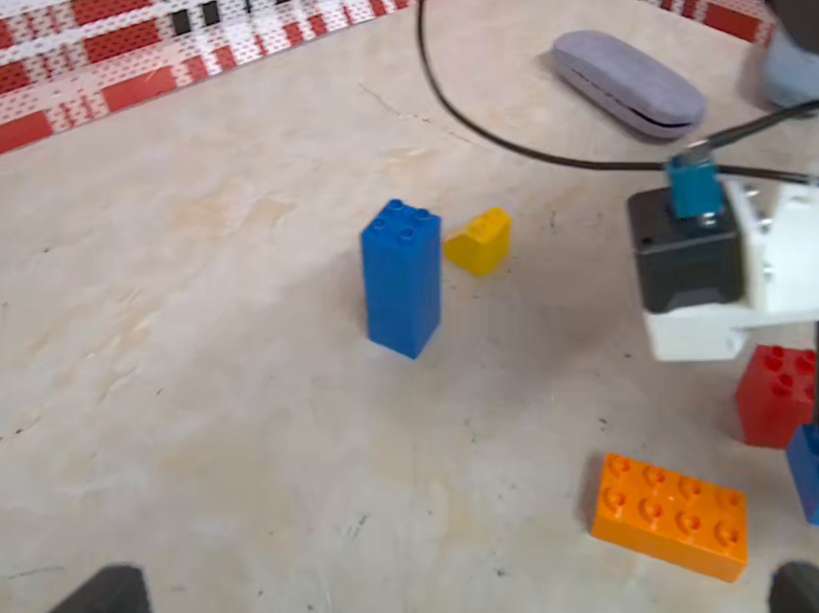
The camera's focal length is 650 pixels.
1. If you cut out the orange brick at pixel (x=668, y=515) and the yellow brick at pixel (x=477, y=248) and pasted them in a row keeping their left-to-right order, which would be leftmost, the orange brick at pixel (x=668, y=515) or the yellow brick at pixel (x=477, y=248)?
The yellow brick
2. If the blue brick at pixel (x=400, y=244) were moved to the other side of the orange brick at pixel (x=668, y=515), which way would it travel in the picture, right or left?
Right
